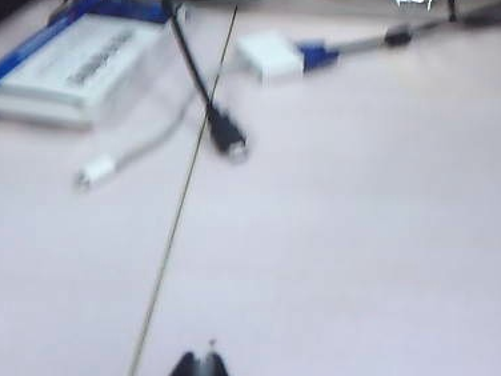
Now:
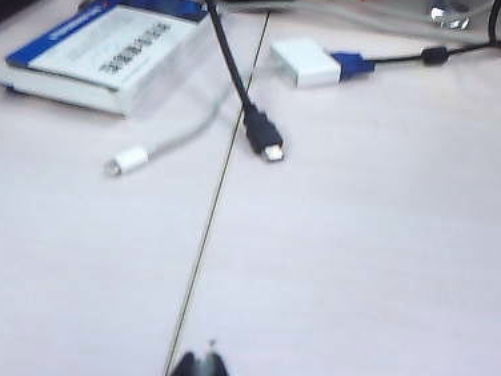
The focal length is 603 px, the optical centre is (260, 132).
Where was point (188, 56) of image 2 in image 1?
[156, 59]
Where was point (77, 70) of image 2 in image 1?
[45, 85]
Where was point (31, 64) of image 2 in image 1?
[0, 83]
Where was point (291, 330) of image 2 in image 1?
[250, 323]
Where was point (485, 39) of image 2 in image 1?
[446, 16]
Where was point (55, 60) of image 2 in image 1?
[23, 77]
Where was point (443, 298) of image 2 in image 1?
[396, 280]
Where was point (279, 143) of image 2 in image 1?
[242, 141]
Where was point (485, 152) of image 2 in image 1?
[445, 131]
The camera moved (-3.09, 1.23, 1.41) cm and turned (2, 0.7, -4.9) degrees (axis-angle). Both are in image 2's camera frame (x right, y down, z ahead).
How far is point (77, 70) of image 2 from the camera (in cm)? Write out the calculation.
Same point in image 1: (45, 85)
Lens distortion: small
Without the rotation = (45, 85) rotated by (-2, -0.7, 4.9) degrees = (41, 87)
Disparity in x = 41 - 77 = -36 px
Pixels from centre = 41 - 260 = -219 px
Depth = (focal length * move right - pixels from centre * move ahead) / disparity = (603 * (-3.09) - (-219) * 1.41) / (-36) = (-1863.27 - (-308.79)) / (-36) = -1554.48 / (-36) = 43.2 cm
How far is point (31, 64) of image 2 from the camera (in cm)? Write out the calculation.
Same point in image 1: (0, 83)
Lens distortion: small
Without the rotation = (0, 83) rotated by (-2, -0.7, 4.9) degrees = (-4, 82)
Disparity in x = -4 - 31 = -35 px
Pixels from centre = -4 - 260 = -264 px
Depth = (focal length * move right - pixels from centre * move ahead) / disparity = (603 * (-3.09) - (-264) * 1.41) / (-35) = (-1863.27 - (-372.24)) / (-35) = -1491.03 / (-35) = 42.6 cm
